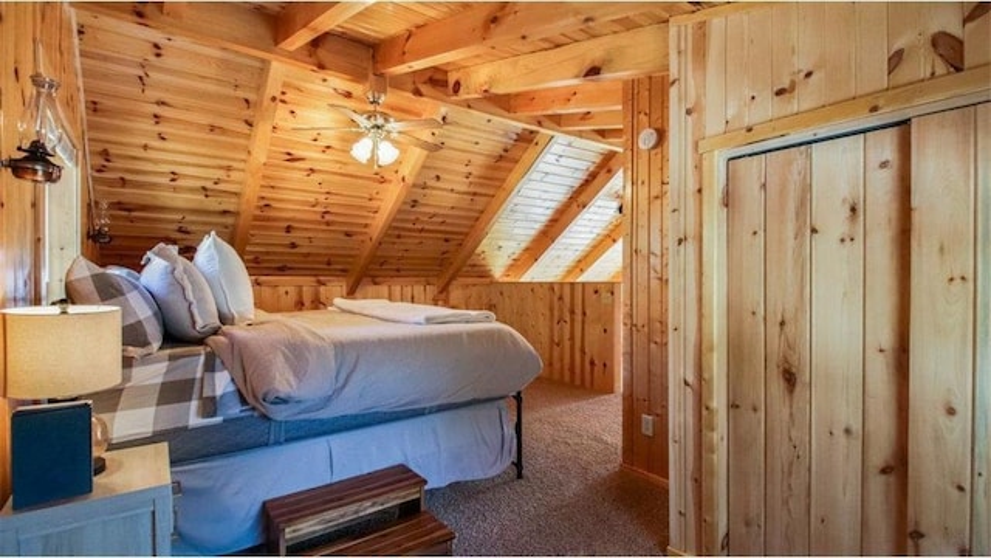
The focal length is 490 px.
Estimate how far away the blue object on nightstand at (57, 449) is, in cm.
117.9
